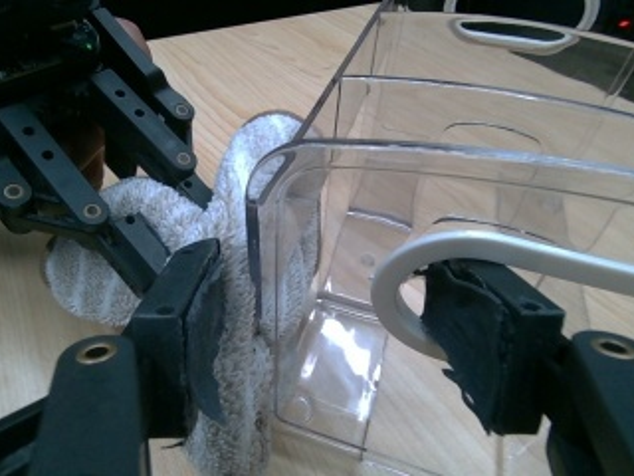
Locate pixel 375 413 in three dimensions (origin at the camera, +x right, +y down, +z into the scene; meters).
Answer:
(0.026, 0.079, 0.196)

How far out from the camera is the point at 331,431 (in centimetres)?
18.8

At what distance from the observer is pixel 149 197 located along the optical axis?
0.477ft

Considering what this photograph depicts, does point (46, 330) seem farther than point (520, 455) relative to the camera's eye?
Yes

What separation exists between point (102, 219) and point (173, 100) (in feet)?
0.197

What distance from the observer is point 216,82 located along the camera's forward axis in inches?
16.61

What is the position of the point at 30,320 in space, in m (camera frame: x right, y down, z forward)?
(-0.148, 0.043, 0.212)

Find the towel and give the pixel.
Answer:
(165, 213)

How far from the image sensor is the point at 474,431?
0.194 m

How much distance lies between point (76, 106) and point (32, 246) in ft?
0.442

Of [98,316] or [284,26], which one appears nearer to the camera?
[98,316]

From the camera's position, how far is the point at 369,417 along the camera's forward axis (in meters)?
0.194

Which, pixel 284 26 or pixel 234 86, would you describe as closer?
pixel 234 86

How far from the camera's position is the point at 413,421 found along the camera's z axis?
19.5cm

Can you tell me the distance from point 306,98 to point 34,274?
27.8 cm

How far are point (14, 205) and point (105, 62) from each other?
2.82 inches

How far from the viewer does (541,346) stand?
0.229 ft

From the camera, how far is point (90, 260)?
0.151m
